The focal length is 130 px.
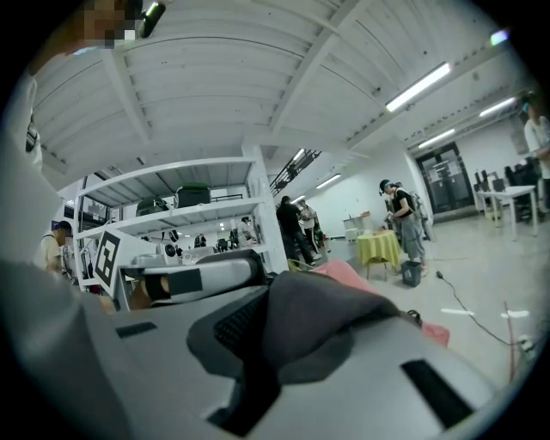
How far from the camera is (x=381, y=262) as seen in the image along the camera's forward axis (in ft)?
5.36

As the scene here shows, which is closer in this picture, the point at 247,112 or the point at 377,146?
the point at 247,112

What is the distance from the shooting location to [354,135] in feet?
8.00

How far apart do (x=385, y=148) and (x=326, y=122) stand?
2241mm

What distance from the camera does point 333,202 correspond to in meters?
4.85

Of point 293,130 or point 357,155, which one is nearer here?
point 293,130

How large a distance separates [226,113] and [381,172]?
4058 mm

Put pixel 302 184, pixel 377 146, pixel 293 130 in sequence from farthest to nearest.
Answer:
pixel 302 184 → pixel 377 146 → pixel 293 130

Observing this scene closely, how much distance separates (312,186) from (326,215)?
1382mm

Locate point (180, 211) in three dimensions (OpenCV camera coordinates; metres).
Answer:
(-0.735, -0.079, 0.858)

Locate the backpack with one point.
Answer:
[314,318]

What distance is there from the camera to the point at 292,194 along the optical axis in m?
5.86

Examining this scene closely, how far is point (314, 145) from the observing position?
2286mm

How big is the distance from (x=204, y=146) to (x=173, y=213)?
5.059 ft

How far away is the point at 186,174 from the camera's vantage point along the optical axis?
109.4cm

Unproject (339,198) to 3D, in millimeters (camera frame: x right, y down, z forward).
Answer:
(2396, -877, 4569)

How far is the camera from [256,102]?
141.7 centimetres

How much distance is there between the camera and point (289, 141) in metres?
2.05
